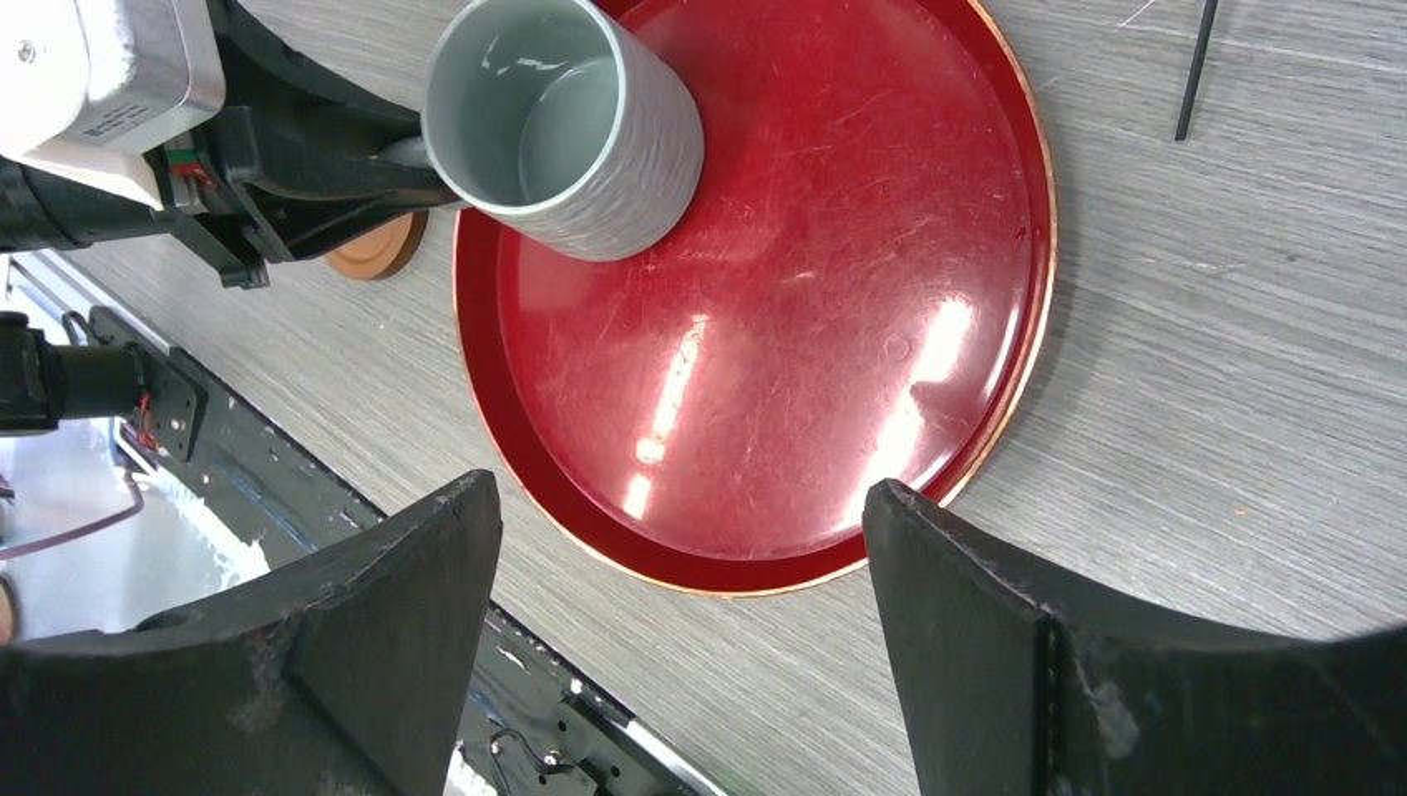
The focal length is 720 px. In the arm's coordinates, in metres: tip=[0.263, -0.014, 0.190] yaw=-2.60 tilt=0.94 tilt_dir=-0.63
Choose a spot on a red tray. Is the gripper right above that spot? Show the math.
Red tray: pixel (769, 365)
Going straight down, the gripper lands at: (884, 437)
Gap right in the picture: about -0.054 m
Gap up in the picture: about 0.032 m
Picture right, in the arm's axes = (cos(yaw), sin(yaw)) = (cos(-2.60), sin(-2.60)) = (-0.857, -0.516)
Picture up, in the arm's axes = (-sin(yaw), cos(yaw)) = (0.516, -0.857)
Move = gap right * picture right + gap up * picture up = -0.054 * (-0.857, -0.516) + 0.032 * (0.516, -0.857) = (0.063, 0.000) m
Target = tip + move = (0.263, -0.014) + (0.063, 0.000) = (0.326, -0.014) m
Length of the move = sqrt(0.063^2 + 0.000^2) = 0.063 m
Lined up (within 0.02 m)? 0.063 >= 0.02, so no
